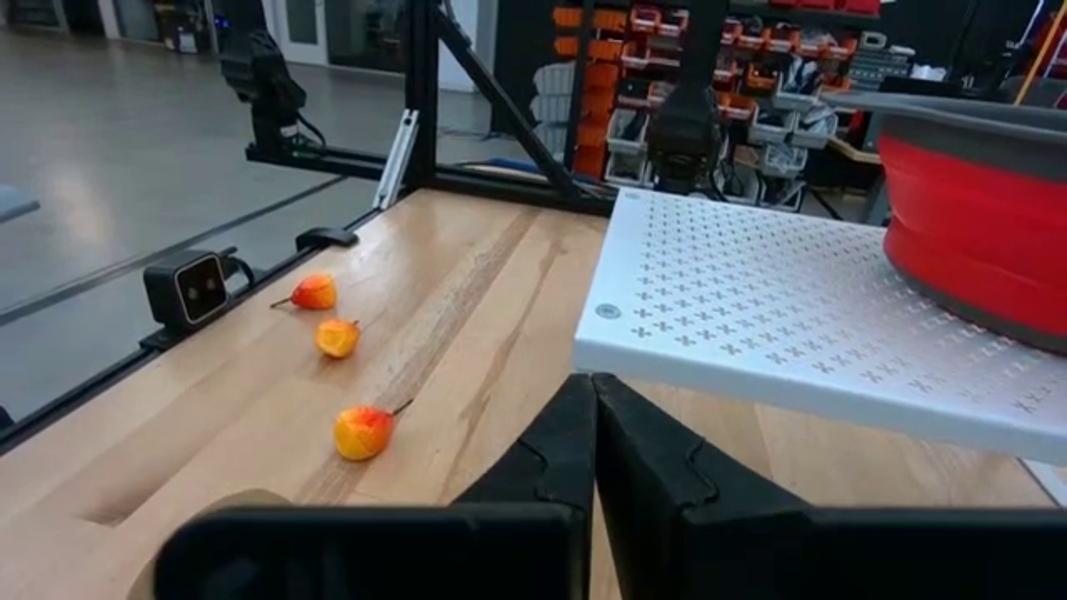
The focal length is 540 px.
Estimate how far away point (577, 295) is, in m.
0.532
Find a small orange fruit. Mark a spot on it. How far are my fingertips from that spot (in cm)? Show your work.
Where the fingertips would meet: pixel (588, 395), depth ≈ 10.9 cm
Small orange fruit: pixel (360, 425), depth ≈ 30.2 cm
Ahead = object depth - fingertip depth = 30.2 - 10.9 = 19.3 cm
Right of the fingertips ≈ -10.9 cm
Down from the fingertips ≈ 5.0 cm
Distance = sqrt(ahead^2 + right^2 + down^2) = sqrt(19.3^2 + (-10.9)^2 + 5.0^2) = 22.7 cm
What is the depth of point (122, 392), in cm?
33.7
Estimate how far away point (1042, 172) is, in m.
0.186
